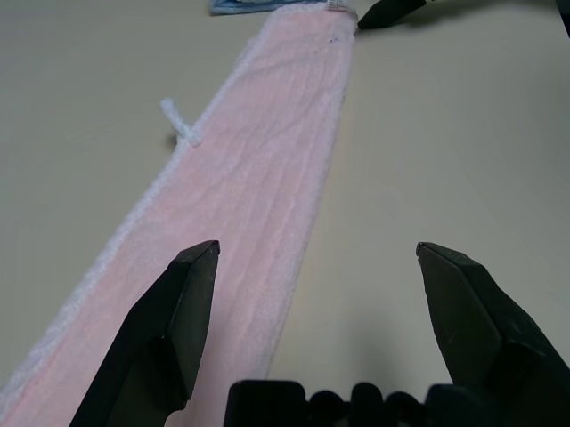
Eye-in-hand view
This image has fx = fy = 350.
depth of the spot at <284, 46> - 39.3 centimeters
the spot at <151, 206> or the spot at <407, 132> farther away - The spot at <407, 132>
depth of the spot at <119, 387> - 6.3 centimeters
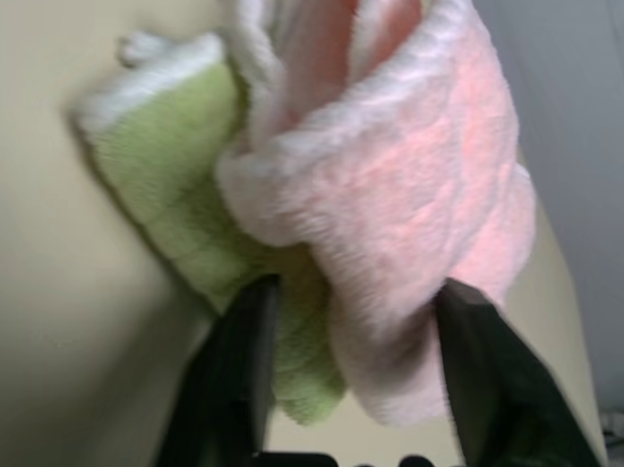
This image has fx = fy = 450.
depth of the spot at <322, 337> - 15.2 centimeters
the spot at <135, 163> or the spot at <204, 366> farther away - The spot at <135, 163>
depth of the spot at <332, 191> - 10.6 centimeters
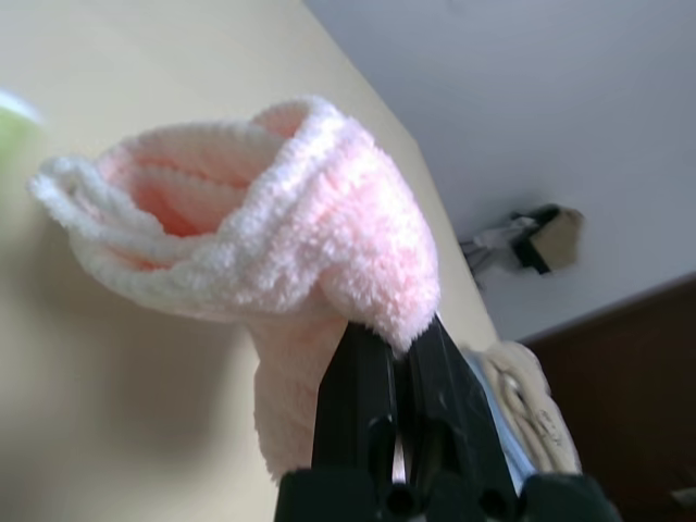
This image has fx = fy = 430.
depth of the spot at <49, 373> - 16.5 centimeters
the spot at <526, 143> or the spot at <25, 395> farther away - The spot at <526, 143>
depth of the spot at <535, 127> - 160.5 centimeters
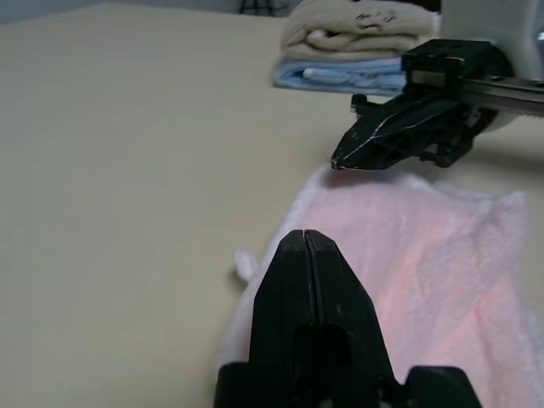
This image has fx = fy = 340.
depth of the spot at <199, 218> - 24.9 centimeters
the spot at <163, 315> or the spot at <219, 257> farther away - The spot at <219, 257>
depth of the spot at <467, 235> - 18.5 centimeters
